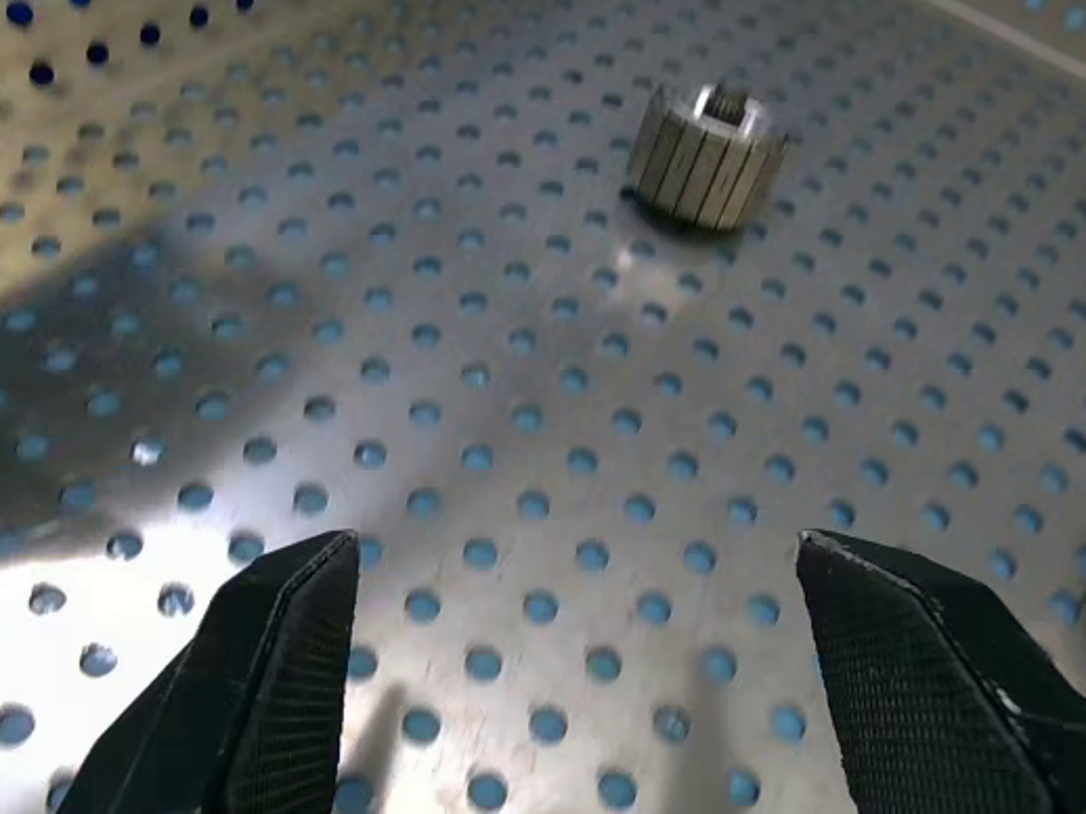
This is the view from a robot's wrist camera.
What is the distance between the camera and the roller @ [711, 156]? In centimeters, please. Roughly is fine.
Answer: 20 centimeters
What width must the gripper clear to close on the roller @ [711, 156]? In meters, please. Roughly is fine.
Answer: 0.04 meters
